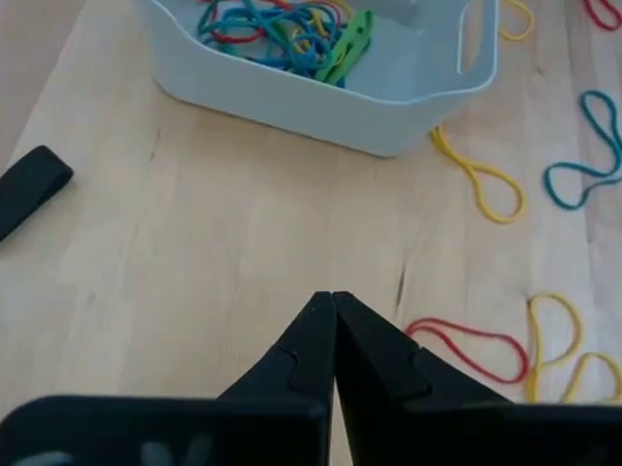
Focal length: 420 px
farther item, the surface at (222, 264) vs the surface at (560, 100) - The surface at (560, 100).
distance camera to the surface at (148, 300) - 21.4 cm.
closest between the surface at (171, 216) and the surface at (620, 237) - The surface at (171, 216).
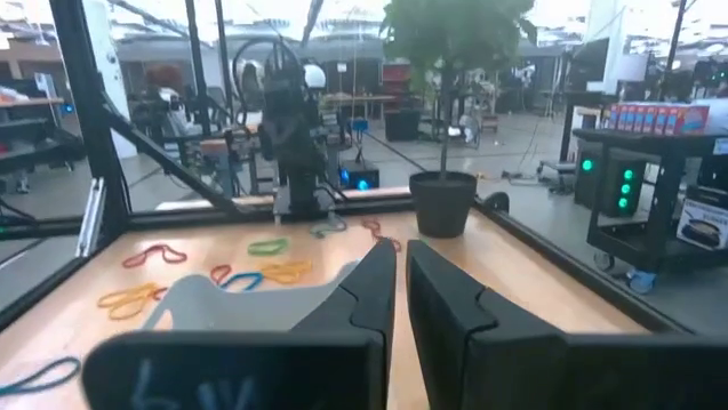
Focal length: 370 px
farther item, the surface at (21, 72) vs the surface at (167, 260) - The surface at (21, 72).
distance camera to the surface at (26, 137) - 73.4 cm.
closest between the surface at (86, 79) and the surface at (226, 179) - The surface at (86, 79).
